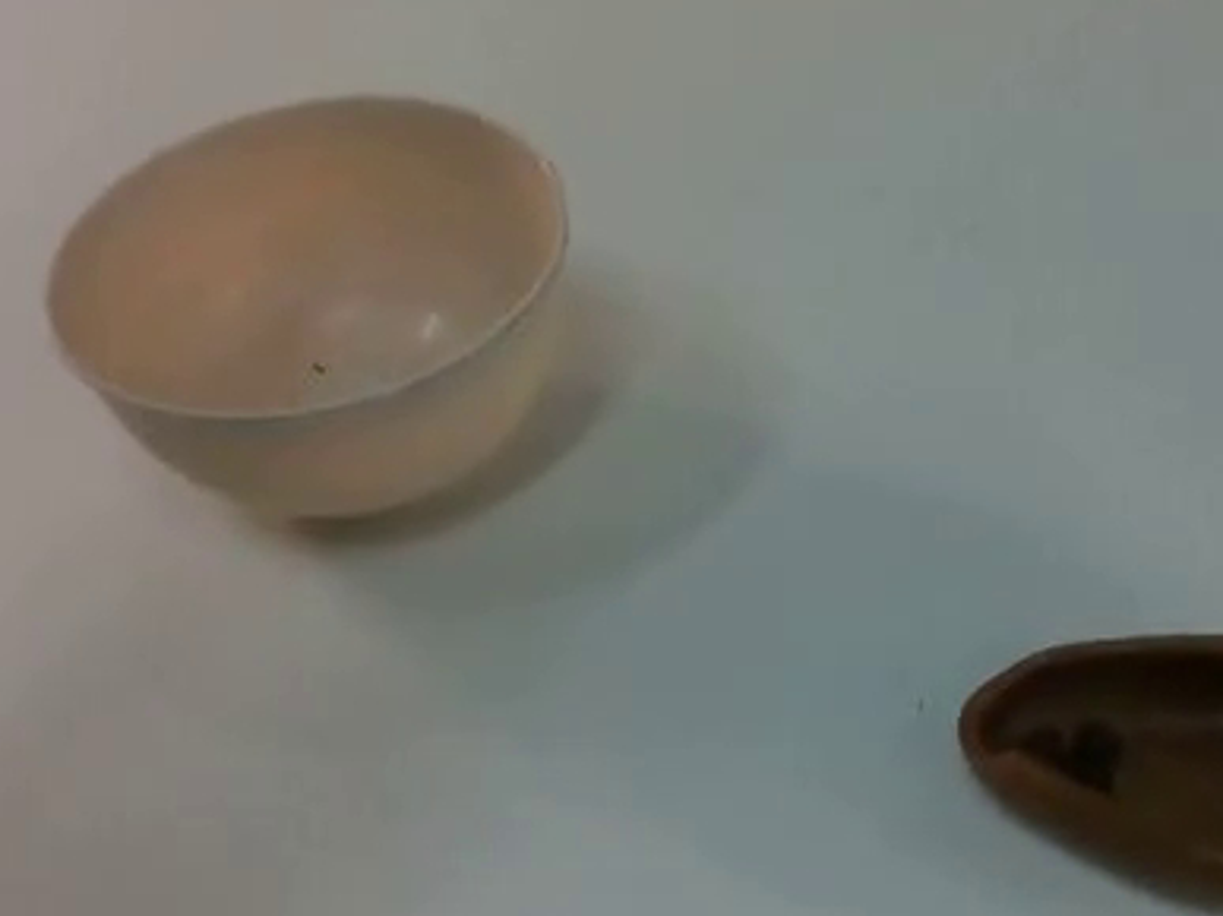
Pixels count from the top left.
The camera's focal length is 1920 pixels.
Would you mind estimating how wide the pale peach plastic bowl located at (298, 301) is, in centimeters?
14cm

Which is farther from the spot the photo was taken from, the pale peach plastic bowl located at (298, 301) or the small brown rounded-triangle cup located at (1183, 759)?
The pale peach plastic bowl

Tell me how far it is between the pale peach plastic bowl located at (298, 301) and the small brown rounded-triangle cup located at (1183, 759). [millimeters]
321mm

